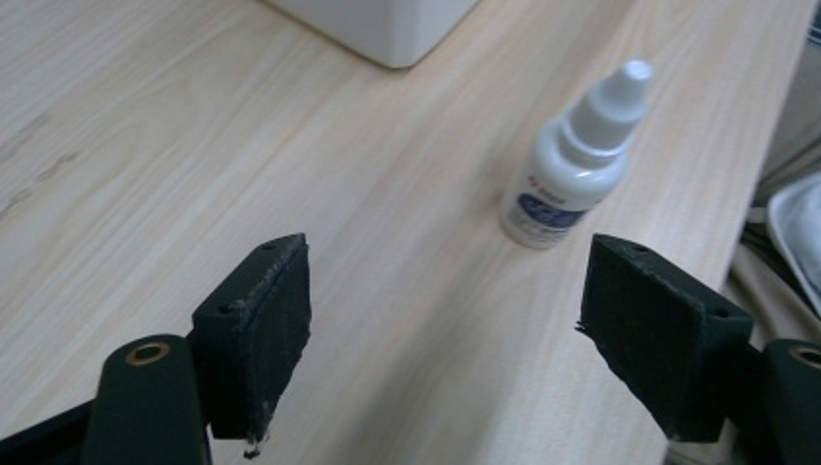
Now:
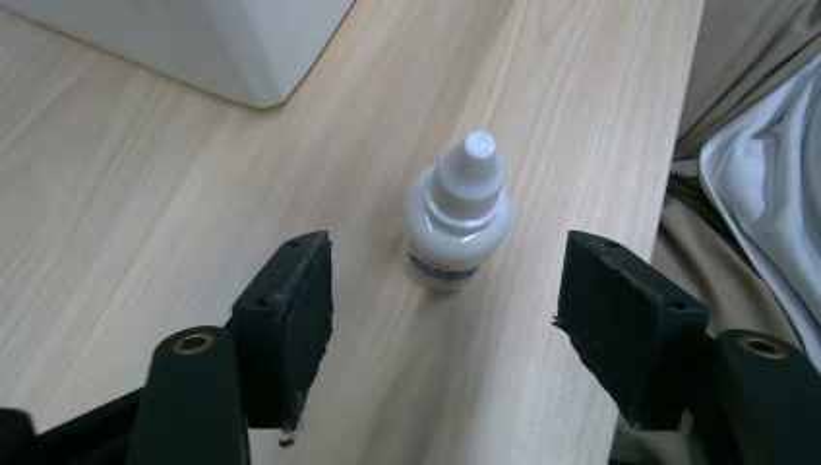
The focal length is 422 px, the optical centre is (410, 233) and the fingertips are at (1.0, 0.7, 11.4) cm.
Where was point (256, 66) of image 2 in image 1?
[406, 22]
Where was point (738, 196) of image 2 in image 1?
[807, 245]
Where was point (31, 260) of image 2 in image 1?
[176, 156]
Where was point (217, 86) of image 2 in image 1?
[361, 40]
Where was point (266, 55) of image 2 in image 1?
[418, 13]
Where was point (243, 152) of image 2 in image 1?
[368, 101]
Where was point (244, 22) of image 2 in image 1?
out of view
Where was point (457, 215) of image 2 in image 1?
[592, 141]
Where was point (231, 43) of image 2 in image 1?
out of view
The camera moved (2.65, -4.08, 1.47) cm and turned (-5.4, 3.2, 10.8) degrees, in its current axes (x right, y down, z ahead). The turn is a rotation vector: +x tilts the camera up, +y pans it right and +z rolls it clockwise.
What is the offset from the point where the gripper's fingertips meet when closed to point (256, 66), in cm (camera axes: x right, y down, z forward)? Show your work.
In image 1: (406, 22)
Lens distortion: small
With the camera's turn undone = (406, 22) rotated by (5.4, -3.2, -10.8) degrees = (336, -24)
Parallax in y = -24 − 66 = -90 px
Pixels from centre = -24 − 233 = -257 px
Depth = (focal length × move down − pixels from centre × move ahead) / parallax = (422 × (-4.08) − (-257) × 1.47) / (-90) = (-1721.76 − (-377.79)) / (-90) = -1343.97 / (-90) = 14.9 cm
Right of the camera = (x − centre x) × depth / focal length = (256 − 410) × 14.9 / 422 = -5.4 cm
Down from the camera = (y − centre y) × depth / focal length = (66 − 233) × 14.9 / 422 = -5.9 cm
From the fingertips = (right, down, depth) − fingertips = (-5.4, -5.9, 14.9) − (1.0, 0.7, 11.4) = (-6.4, -6.6, 3.5) cm
Between the fingers? no
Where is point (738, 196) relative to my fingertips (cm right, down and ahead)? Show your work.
In image 1: (807, 245)
Lens distortion: small
With the camera's turn undone = (807, 245) rotated by (5.4, -3.2, -10.8) degrees = (760, 136)
Parallax in y = 136 − 196 = -60 px
Pixels from centre = 136 − 233 = -97 px
Depth = (focal length × move down − pixels from centre × move ahead) / parallax = (422 × (-4.08) − (-97) × 1.47) / (-60) = (-1721.76 − (-142.59)) / (-60) = -1579.17 / (-60) = 26.3 cm
Right of the camera ≈ 20.7 cm
Down from the camera ≈ -2.3 cm
From the fingertips = (right, down, depth) − fingertips = (20.7, -2.3, 26.3) − (1.0, 0.7, 11.4) = (19.7, -3.0, 14.9) cm
Between the fingers? no
